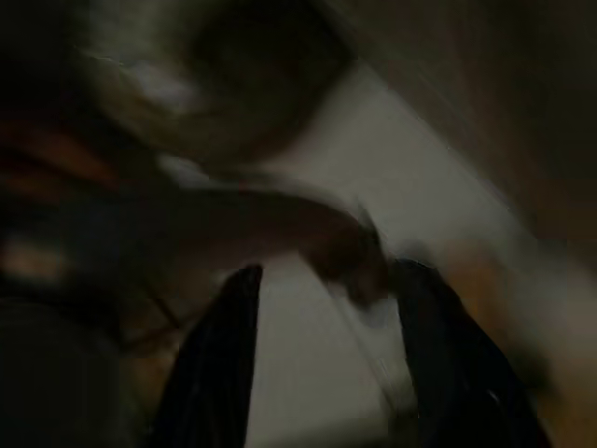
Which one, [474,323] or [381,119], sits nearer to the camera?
[474,323]

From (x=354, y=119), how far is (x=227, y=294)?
89.5cm

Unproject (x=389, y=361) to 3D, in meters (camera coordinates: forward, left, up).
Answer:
(0.846, -0.201, -0.324)

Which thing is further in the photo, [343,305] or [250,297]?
[343,305]

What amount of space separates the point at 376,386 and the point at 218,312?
86.8 cm

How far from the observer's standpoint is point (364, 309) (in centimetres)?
74.5

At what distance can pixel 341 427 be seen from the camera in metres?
0.878

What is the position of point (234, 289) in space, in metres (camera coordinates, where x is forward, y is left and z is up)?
(0.095, 0.016, -0.018)

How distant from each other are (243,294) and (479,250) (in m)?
0.861

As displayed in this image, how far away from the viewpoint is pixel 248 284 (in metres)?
0.100

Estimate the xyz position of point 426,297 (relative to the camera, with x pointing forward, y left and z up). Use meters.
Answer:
(0.089, -0.030, -0.019)

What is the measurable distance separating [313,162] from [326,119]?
11.1 centimetres

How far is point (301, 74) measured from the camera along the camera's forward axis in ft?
2.771

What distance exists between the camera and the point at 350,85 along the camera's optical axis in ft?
2.924

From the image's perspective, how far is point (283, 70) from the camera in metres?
0.834

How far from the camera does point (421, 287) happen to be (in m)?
0.091

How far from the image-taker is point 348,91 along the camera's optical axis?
89.5 cm

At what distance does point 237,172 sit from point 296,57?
0.287 metres

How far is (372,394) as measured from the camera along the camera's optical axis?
0.852m

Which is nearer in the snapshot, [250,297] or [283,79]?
[250,297]

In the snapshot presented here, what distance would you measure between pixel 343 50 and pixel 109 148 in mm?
569
